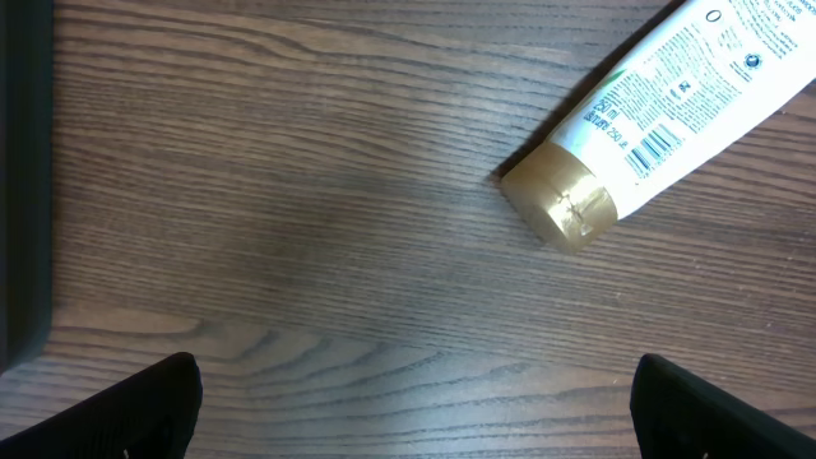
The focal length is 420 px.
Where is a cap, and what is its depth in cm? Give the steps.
Location: (556, 193)
Opposite edges: (525, 157), (594, 237)
Size in the image = √((594 - 525)² + (237 - 157)²) = 106 px
Physical size ≈ 4.6 cm
Distance = focal length · physical size / size in the image = 420 · 4.6 / 106 = 18.2 cm
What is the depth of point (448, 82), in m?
0.208
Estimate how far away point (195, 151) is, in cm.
21.7
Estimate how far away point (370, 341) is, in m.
0.232
